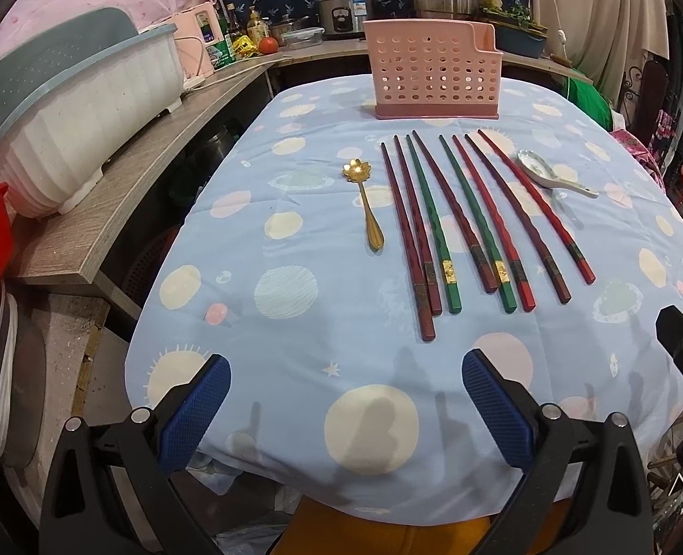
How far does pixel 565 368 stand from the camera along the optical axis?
133 mm

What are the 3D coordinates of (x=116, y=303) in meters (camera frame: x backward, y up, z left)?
(-0.255, -0.032, 0.264)

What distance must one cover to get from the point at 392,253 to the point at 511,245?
0.096m

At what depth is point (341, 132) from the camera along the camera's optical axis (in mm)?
340

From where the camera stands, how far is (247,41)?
0.781 metres

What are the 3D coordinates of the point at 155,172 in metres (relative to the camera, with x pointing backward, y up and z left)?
(-0.259, 0.119, 0.214)

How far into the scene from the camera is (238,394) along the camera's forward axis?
16.3 centimetres

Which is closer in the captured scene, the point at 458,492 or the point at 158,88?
the point at 458,492

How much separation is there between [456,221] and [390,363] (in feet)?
0.432

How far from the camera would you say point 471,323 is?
16.7 centimetres

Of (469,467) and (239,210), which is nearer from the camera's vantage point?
(469,467)

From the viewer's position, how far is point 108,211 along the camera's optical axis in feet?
0.697

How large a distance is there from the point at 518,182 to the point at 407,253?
0.156 m

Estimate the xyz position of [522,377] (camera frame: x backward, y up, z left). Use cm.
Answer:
(-13.9, -6.1, -10.9)

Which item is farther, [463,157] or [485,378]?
[463,157]

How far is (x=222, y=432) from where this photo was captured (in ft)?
0.488

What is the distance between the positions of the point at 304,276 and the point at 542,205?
0.227 meters

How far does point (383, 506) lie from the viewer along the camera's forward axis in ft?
0.373

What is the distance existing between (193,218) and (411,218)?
0.232m

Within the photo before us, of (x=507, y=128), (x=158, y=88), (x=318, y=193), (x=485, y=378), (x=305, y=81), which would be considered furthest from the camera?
(x=305, y=81)

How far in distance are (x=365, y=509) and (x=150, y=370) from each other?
0.604ft

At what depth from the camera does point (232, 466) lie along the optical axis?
0.455 ft

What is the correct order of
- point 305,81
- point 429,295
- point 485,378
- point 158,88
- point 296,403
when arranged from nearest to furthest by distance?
point 485,378, point 296,403, point 429,295, point 158,88, point 305,81
